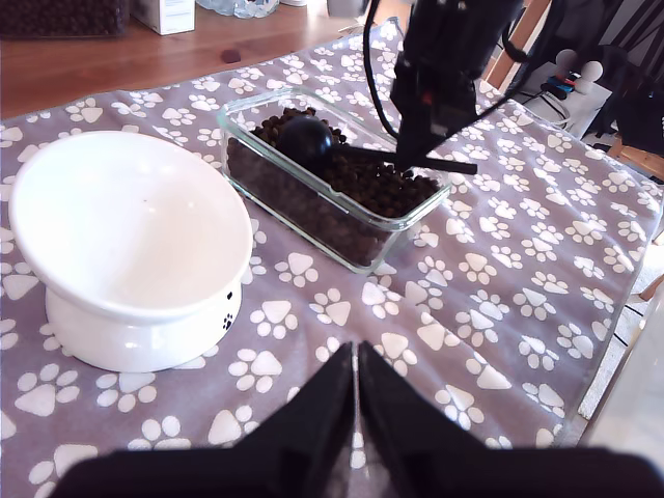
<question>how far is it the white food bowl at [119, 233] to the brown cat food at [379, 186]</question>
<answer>roughly 21.0 cm</answer>
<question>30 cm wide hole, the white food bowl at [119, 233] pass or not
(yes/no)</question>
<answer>yes</answer>
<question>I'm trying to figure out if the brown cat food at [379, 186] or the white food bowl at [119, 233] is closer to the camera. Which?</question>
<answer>the white food bowl</answer>
